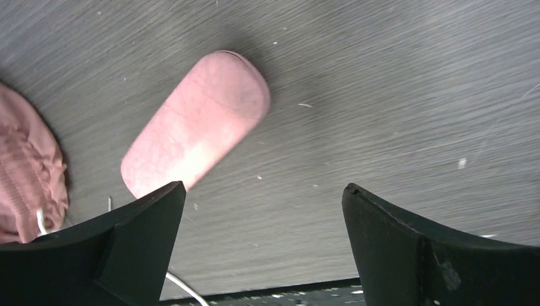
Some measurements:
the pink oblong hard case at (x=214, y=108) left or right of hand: left
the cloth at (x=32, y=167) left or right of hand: left
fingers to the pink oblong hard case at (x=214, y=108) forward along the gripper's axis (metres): 0.065
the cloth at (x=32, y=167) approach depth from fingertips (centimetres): 8.1
